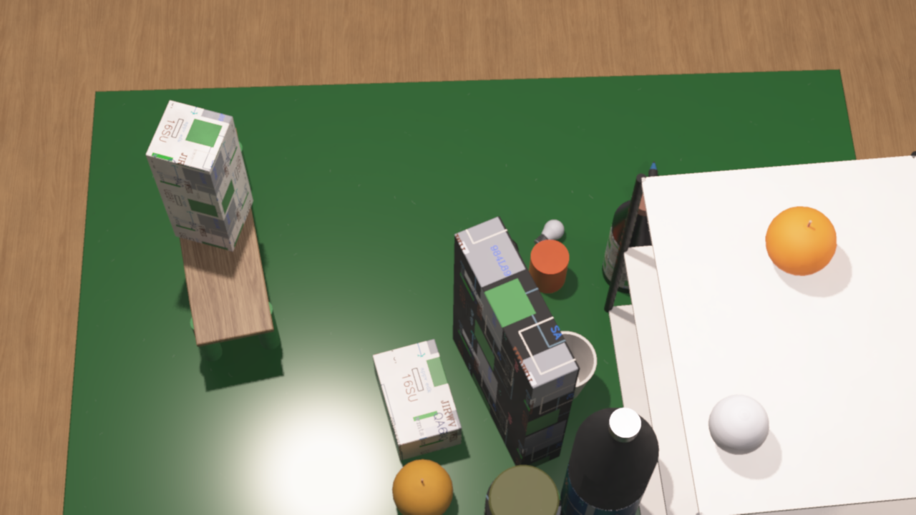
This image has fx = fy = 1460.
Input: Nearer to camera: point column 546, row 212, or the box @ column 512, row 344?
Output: box @ column 512, row 344
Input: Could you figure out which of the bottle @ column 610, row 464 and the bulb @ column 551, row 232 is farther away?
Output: bulb
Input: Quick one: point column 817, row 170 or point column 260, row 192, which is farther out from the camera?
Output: point column 260, row 192
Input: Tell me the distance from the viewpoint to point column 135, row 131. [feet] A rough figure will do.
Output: 6
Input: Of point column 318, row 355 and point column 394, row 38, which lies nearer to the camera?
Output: point column 318, row 355
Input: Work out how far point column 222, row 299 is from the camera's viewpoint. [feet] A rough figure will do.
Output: 6
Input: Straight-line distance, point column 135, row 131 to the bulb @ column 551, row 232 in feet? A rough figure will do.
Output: 2
